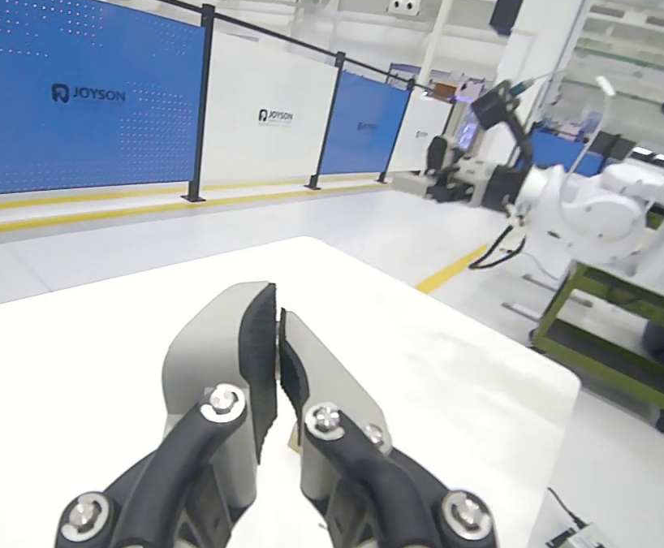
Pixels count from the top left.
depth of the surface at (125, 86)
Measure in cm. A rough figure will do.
Around 205cm.
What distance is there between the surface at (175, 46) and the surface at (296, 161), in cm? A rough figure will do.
Best guess: 149cm.
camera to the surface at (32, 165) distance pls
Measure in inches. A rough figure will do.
About 71in from the camera.
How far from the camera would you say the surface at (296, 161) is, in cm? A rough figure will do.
Its depth is about 355cm.
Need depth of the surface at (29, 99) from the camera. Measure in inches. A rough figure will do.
Roughly 67in.
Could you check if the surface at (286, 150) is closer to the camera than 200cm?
no
